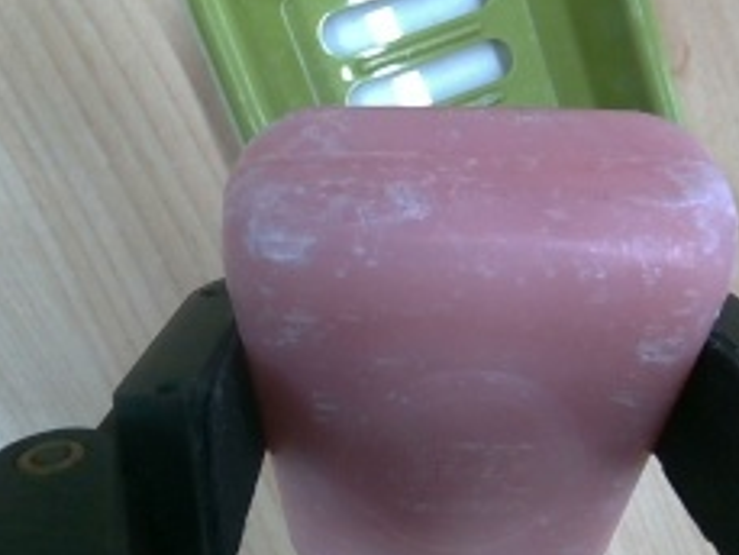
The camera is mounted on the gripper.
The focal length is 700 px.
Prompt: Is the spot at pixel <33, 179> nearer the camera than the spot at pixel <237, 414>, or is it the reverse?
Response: The spot at pixel <237, 414>.

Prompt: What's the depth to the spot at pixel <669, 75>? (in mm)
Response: About 154 millimetres.

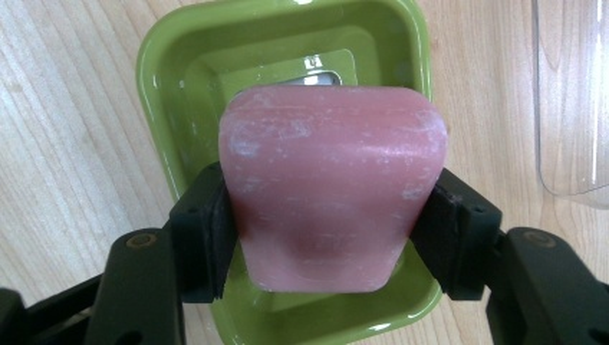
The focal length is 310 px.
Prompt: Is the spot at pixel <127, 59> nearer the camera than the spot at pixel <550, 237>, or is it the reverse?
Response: The spot at pixel <550, 237>.

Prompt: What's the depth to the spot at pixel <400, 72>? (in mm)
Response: About 111 millimetres.

